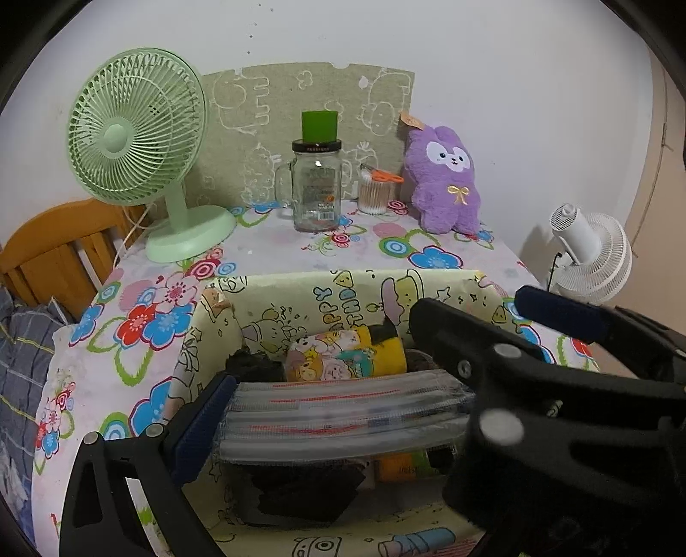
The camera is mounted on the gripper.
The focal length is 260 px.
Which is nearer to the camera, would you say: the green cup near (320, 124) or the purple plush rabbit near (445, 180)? the green cup
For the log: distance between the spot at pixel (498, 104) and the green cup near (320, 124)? roughly 16.7 inches
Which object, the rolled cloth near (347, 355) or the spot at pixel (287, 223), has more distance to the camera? the spot at pixel (287, 223)
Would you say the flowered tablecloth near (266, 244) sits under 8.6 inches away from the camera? no
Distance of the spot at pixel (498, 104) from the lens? roughly 15.2 inches
